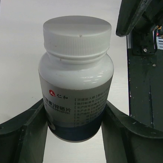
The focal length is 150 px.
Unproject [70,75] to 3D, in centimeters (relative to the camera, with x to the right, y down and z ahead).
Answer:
(-0.6, -0.3, 7.9)

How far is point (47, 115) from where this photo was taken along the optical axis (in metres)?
0.11

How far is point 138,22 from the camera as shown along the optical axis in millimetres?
431

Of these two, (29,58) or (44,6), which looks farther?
(44,6)

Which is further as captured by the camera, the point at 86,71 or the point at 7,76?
the point at 7,76

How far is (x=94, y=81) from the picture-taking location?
3.23 inches

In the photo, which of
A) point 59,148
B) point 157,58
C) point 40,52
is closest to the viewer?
point 59,148

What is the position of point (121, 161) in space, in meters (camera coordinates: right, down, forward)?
(0.021, 0.043, 0.078)

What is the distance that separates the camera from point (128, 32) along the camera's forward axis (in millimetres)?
88

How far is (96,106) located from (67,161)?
31.9cm

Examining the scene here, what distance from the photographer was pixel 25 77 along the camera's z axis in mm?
397

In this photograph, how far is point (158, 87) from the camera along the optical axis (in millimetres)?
435

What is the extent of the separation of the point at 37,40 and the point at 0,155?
16.45 inches

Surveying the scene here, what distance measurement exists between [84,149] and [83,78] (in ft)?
1.11

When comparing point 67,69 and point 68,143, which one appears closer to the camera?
point 67,69

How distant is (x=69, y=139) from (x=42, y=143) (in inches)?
0.93

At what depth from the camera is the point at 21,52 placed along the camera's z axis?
41.5 cm

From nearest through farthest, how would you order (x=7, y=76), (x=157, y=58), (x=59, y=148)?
(x=59, y=148) < (x=7, y=76) < (x=157, y=58)

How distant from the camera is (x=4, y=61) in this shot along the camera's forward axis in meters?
0.40

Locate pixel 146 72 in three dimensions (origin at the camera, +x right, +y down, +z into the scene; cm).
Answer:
(19.3, -2.7, 44.4)

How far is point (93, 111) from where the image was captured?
0.10 metres

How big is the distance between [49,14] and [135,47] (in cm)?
29.2
